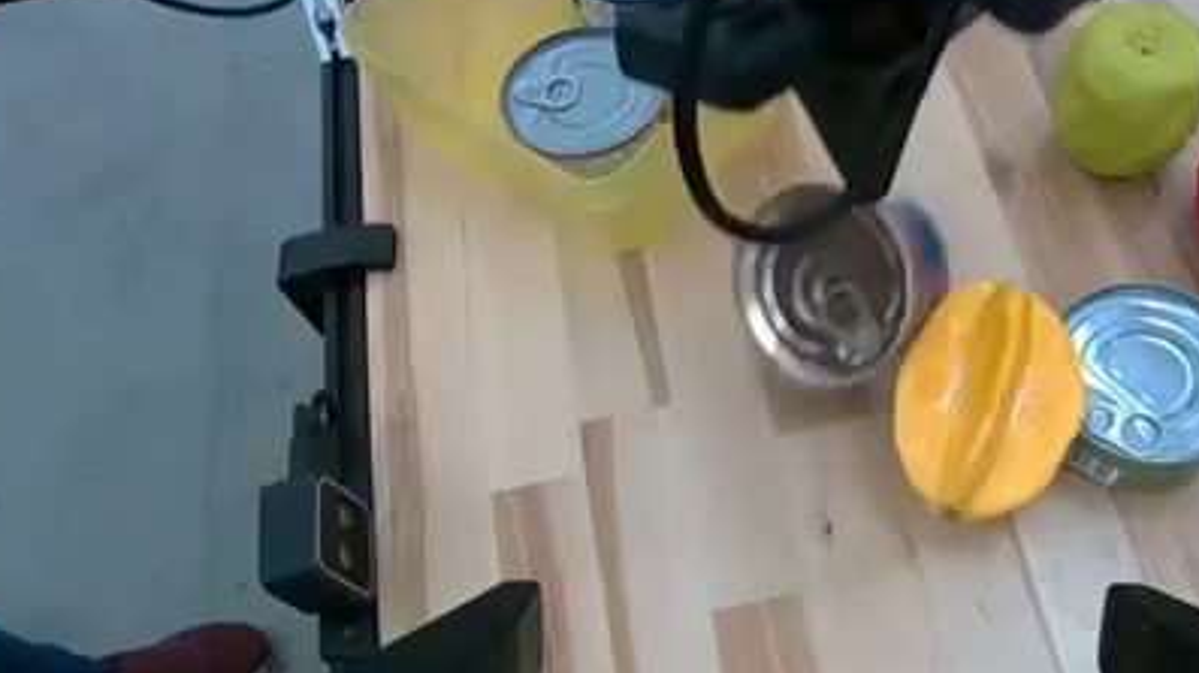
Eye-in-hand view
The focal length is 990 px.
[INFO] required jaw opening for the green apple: 6.5 cm.
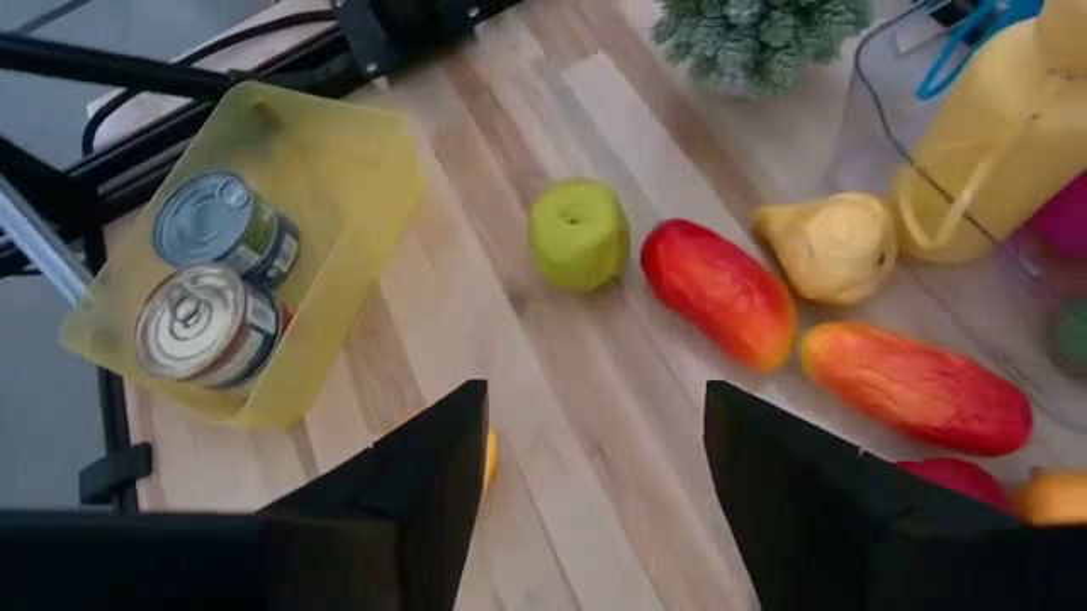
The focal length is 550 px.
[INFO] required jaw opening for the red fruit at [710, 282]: 5.5 cm.
